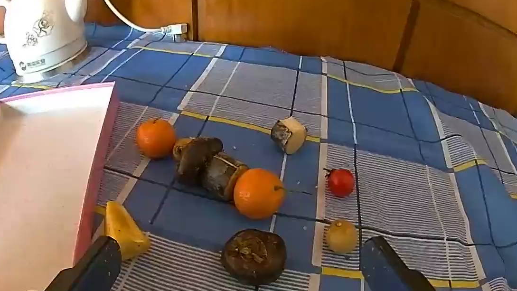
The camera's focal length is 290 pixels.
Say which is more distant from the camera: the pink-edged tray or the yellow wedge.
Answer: pink-edged tray
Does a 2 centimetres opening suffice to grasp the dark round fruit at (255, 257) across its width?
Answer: No.
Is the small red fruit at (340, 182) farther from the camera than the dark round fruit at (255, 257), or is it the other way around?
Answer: small red fruit
